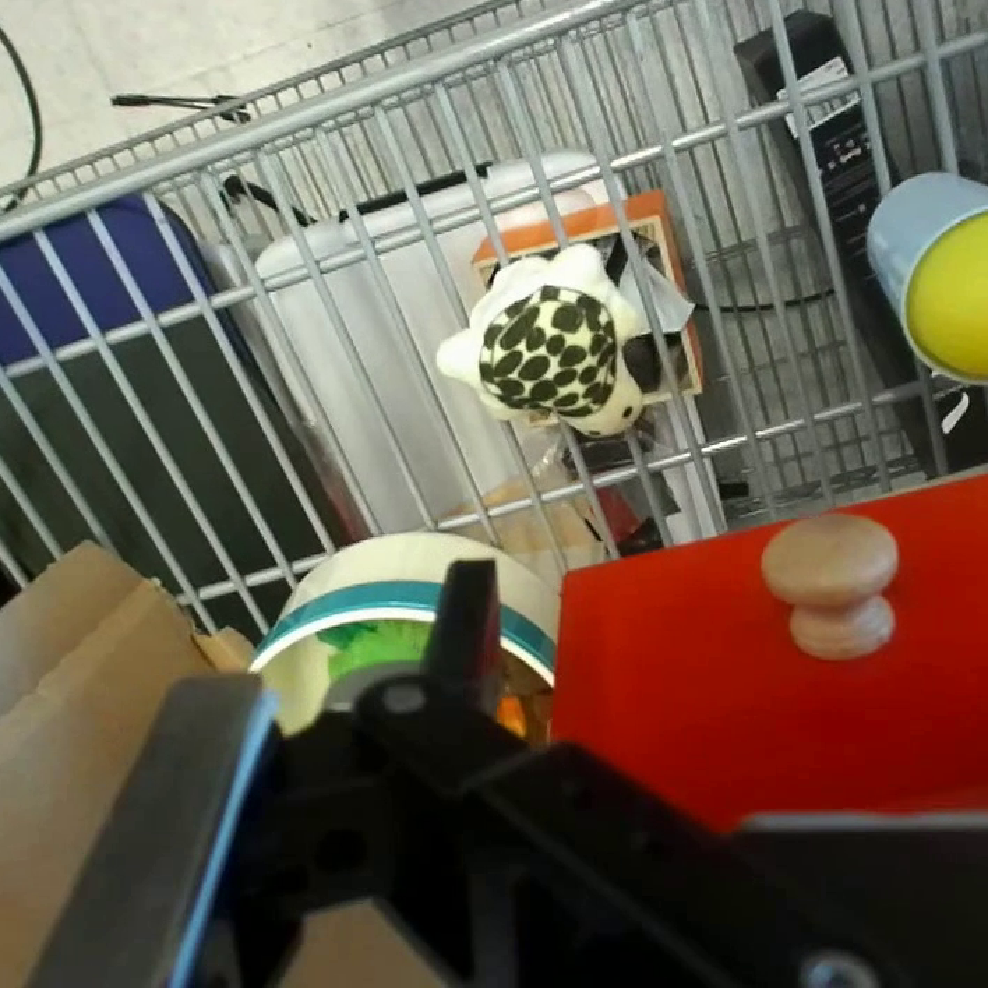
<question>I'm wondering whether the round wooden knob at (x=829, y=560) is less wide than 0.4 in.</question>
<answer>Nope</answer>
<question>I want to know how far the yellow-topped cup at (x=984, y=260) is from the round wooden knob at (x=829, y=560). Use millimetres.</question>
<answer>112 mm</answer>
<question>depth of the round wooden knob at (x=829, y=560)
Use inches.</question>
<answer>7.2 in</answer>
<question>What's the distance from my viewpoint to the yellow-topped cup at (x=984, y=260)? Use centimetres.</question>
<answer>25.2 cm</answer>
